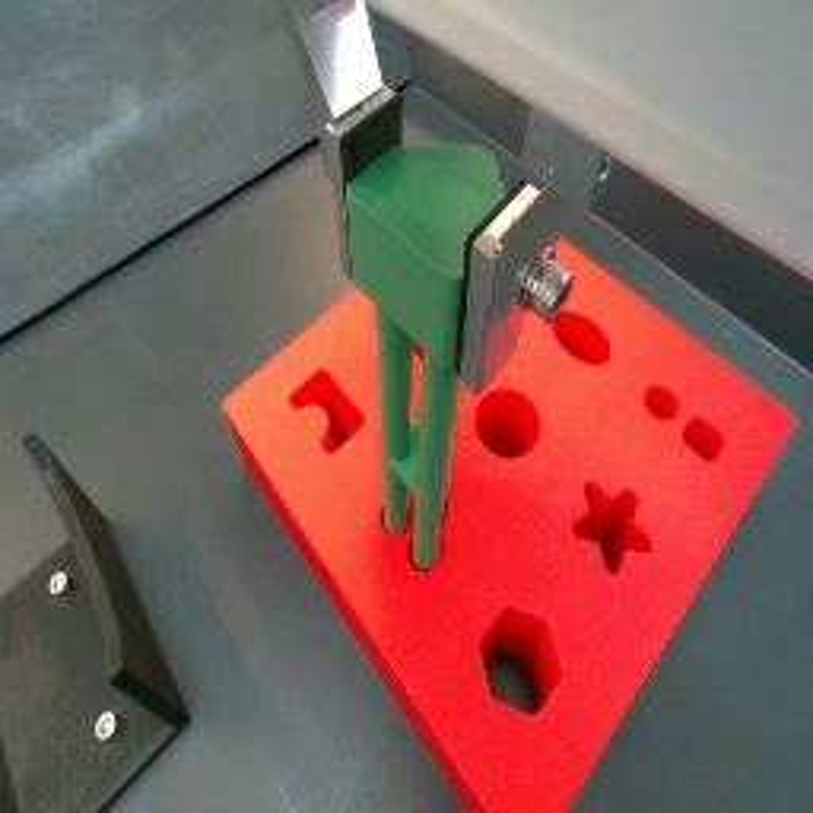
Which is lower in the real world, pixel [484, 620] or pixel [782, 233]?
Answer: pixel [484, 620]
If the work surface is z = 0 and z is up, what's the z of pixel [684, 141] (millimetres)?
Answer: 237 mm
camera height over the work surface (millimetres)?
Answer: 275 mm
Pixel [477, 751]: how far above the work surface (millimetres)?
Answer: 50 mm
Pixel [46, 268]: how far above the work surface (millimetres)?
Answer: 19 mm
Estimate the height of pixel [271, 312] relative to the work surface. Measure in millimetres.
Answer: 0 mm
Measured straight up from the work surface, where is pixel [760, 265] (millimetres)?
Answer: 35 mm
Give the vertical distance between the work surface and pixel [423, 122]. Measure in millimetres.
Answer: 0 mm
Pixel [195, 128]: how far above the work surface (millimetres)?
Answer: 39 mm
